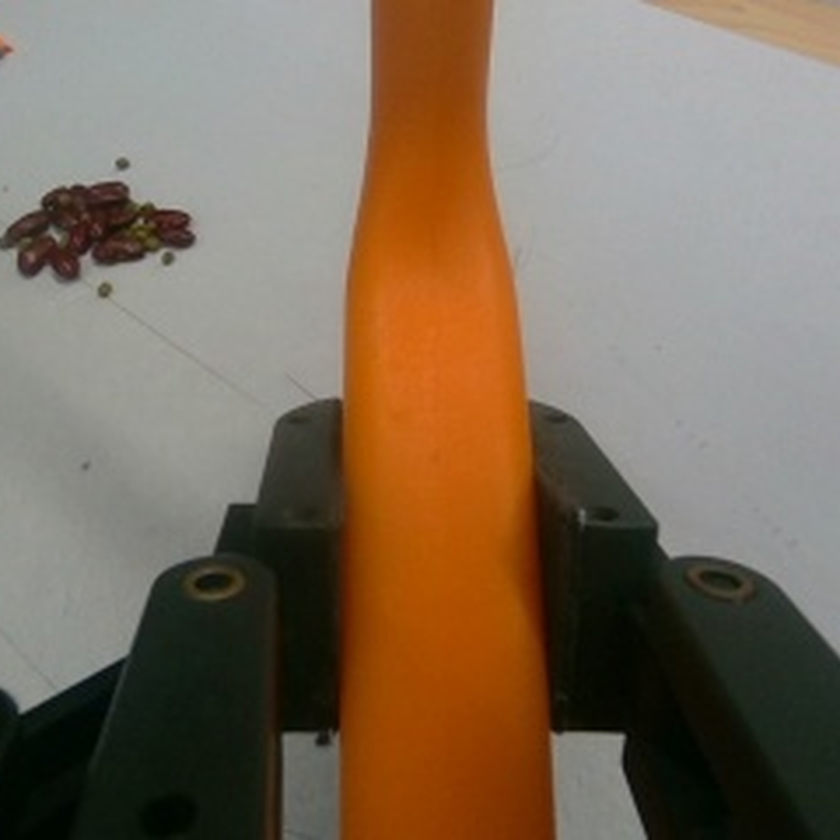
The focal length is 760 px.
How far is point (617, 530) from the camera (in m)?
0.07
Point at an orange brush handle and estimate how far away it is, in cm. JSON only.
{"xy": [442, 610], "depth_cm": 8.0}
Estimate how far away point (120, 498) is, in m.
0.21
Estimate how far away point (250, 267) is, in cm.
26.4
